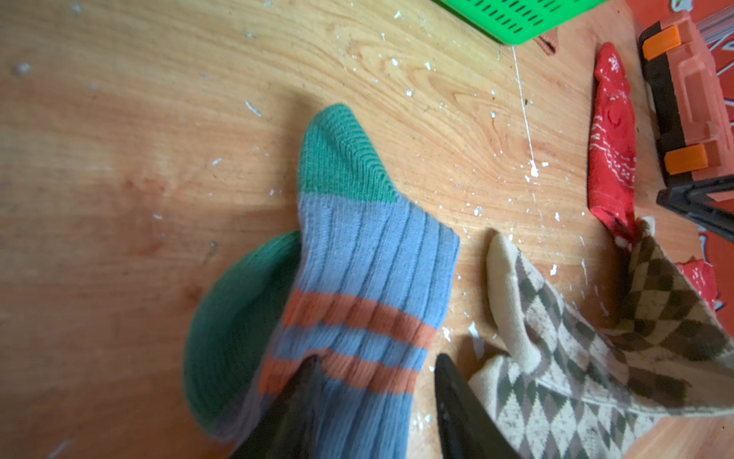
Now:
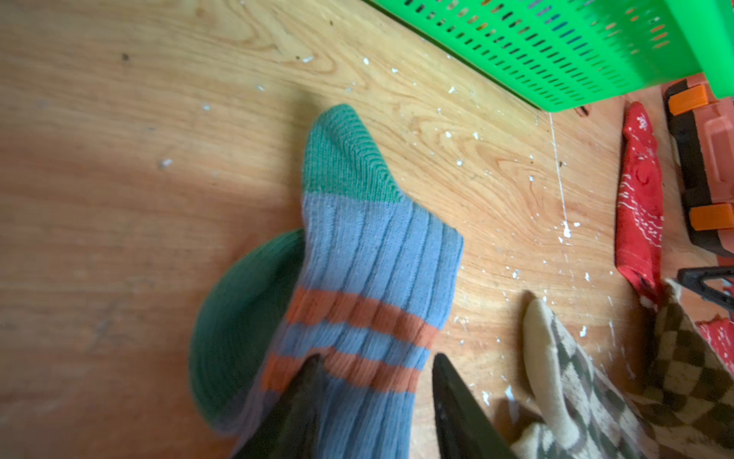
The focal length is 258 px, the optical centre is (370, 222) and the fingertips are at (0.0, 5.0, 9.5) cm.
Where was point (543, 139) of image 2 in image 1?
[506, 75]
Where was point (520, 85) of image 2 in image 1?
[479, 13]
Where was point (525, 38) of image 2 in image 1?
out of view
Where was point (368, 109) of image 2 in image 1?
[295, 28]
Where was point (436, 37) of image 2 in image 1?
out of view
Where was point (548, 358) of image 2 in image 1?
[508, 287]
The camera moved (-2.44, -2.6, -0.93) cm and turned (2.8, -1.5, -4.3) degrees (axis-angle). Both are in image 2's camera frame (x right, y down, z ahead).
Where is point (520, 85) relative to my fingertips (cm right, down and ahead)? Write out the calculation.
Same point in image 1: (479, 13)
Lens distortion: small
Without the rotation = (479, 13) rotated by (-2.8, 1.5, 4.3) degrees = (497, 39)
Shift in y = 39 − 85 = -46 px
Pixels from centre = 39 − 222 = -183 px
Depth = (focal length × move down − pixels from centre × move ahead) / shift = (258 × (-2.6) − (-183) × (-0.93)) / (-46) = (-670.8 − 170.19) / (-46) = -840.99 / (-46) = 18.3 cm
Right of the camera ≈ 10.6 cm
Down from the camera ≈ -9.1 cm
From the fingertips = (right, down, depth) − fingertips = (10.6, -9.1, 18.3) − (0.0, 5.0, 9.5) = (10.6, -14.1, 8.8) cm
Is that point where the fingertips would close? no
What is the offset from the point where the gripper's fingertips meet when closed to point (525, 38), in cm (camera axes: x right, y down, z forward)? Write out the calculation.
Same point in image 1: out of view, so can't triangulate
Depth by eye ≈ 14.3 cm
Right of the camera ≈ 8.6 cm
Down from the camera ≈ -9.6 cm
From the fingertips = (right, down, depth) − fingertips = (8.6, -9.6, 14.3) − (0.0, 5.0, 9.5) = (8.6, -14.6, 4.8) cm
Is that point where the fingertips would close? no
